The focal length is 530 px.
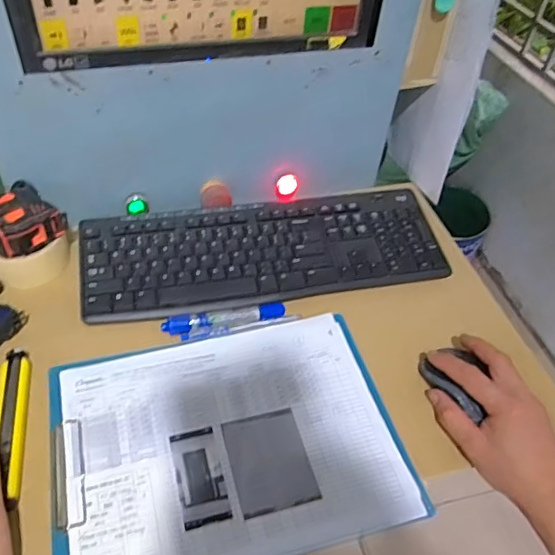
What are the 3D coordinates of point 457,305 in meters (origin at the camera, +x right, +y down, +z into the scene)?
(0.222, 0.034, 0.667)

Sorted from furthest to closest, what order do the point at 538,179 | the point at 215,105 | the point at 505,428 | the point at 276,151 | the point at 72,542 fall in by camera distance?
the point at 538,179 → the point at 276,151 → the point at 215,105 → the point at 505,428 → the point at 72,542

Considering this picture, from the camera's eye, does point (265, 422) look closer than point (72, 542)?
No

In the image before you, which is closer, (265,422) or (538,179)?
(265,422)

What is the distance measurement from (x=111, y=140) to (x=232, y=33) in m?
0.182

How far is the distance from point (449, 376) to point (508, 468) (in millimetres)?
93

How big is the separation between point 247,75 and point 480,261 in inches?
66.66

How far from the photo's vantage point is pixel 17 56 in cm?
49.4

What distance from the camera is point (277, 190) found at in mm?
707

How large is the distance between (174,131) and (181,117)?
20 millimetres

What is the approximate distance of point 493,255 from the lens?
6.493 feet

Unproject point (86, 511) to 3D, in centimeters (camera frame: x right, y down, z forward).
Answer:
(-16.0, 19.5, 44.6)

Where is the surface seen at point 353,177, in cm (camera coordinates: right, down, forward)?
(10.6, -14.2, 74.2)

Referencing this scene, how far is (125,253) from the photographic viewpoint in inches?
23.65

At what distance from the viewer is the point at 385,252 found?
661 millimetres

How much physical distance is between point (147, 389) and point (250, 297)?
148mm

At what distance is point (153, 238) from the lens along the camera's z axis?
24.27 inches

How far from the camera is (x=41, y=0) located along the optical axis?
467 millimetres

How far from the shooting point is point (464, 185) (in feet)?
6.596

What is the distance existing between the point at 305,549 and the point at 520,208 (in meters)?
1.641

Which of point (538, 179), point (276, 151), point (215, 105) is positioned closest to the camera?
point (215, 105)

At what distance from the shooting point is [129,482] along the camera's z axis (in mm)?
466

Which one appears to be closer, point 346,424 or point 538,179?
point 346,424
